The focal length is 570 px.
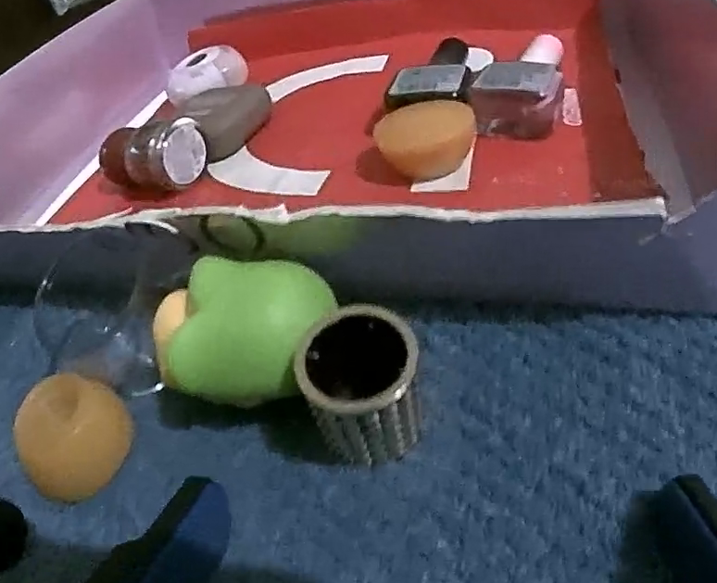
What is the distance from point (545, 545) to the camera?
10.5cm

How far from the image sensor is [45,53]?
0.265 metres

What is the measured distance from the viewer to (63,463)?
13.0cm

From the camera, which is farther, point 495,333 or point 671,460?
point 495,333

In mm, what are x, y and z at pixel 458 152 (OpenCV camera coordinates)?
(34, -50, 196)

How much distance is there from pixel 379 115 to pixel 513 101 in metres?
0.070

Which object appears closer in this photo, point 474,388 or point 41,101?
point 474,388

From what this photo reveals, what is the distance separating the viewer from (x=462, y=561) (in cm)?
10.7

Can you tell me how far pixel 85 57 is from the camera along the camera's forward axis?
0.297 m

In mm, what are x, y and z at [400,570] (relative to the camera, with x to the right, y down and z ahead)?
(7, 58, 108)

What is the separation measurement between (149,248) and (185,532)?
91mm

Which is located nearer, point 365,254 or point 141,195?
point 365,254

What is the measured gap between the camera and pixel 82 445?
132 mm

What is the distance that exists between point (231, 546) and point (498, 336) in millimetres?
86

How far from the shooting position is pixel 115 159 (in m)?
0.237

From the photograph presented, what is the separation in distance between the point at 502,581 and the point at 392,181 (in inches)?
5.81

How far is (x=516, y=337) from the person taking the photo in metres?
0.146

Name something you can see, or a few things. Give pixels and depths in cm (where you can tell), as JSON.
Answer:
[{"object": "lilac box", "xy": [531, 267], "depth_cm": 13.6}, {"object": "studded metal cylinder", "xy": [359, 397]}, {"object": "clear glass", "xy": [105, 323]}, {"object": "green toy", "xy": [244, 332], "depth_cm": 12.5}]
